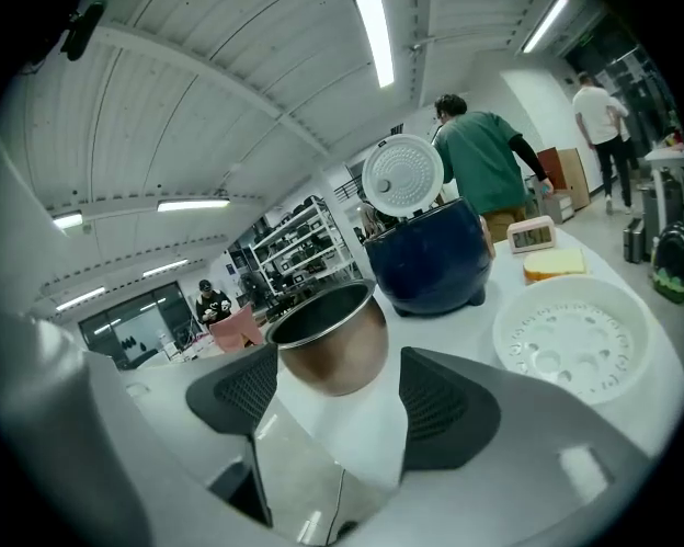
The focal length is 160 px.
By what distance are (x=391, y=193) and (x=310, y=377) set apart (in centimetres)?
55.5

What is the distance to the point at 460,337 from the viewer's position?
0.24 m

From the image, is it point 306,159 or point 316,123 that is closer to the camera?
point 316,123

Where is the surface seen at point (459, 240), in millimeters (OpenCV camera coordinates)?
(211, -57, 258)

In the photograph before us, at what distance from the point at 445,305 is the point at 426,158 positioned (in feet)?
1.40

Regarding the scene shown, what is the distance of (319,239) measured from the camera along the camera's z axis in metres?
3.04

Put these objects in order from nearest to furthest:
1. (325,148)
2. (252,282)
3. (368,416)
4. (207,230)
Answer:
(368,416) < (325,148) < (207,230) < (252,282)

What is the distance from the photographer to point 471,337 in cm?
22.9

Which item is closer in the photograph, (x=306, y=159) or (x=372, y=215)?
(x=372, y=215)

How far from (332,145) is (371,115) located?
945mm

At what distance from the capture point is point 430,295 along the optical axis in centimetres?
29.9

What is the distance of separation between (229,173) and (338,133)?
205.8 centimetres

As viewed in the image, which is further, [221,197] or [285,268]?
[285,268]

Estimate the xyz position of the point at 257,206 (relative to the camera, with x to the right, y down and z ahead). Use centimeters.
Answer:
(-206.2, -161.8, 358.3)

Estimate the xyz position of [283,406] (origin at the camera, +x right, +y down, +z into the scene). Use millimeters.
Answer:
(-115, 266, 271)

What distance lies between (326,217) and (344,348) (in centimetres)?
309.9

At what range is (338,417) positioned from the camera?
21.1 cm

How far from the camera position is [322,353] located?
0.22 meters

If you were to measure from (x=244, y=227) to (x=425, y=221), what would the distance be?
5.00 meters

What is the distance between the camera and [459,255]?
0.26 m

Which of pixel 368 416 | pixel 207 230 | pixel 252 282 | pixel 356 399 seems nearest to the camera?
pixel 368 416

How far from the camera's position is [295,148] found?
2456 millimetres

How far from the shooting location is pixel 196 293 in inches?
178.87
